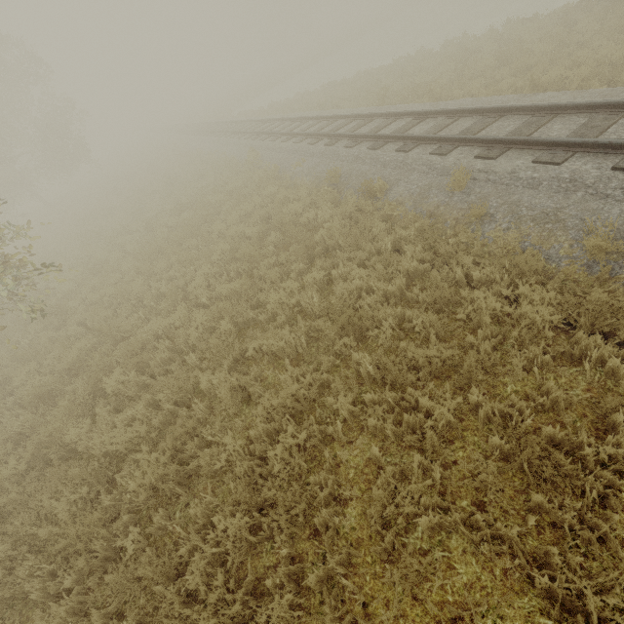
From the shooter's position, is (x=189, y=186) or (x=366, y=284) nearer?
(x=366, y=284)

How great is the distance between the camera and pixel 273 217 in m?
9.34

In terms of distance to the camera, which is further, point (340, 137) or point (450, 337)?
point (340, 137)

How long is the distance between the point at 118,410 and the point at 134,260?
20.0 feet

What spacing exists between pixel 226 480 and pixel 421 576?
2.58m

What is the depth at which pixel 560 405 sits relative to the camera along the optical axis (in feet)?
11.2

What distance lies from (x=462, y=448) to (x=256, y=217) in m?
8.38

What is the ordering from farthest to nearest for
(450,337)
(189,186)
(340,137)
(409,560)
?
(189,186), (340,137), (450,337), (409,560)

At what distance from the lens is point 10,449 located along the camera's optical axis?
19.2 feet

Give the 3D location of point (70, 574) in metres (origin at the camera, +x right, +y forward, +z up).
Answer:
(-3.21, 4.15, -3.50)

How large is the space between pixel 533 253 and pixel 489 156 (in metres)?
2.84

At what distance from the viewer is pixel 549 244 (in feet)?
15.5

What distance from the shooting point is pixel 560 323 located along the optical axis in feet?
13.6

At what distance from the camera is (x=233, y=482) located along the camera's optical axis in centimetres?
427

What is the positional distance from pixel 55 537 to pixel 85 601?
0.89 meters

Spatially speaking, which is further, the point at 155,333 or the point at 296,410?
the point at 155,333

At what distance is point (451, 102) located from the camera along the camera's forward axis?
10.2 m

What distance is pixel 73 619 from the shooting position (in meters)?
3.59

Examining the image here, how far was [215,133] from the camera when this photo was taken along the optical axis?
22.8 metres

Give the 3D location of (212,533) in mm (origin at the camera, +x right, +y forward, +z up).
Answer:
(-1079, 3367, -2394)

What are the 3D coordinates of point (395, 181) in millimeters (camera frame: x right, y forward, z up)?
(2043, 7645, 3189)

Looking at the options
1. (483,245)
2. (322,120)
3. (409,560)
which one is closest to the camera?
(409,560)
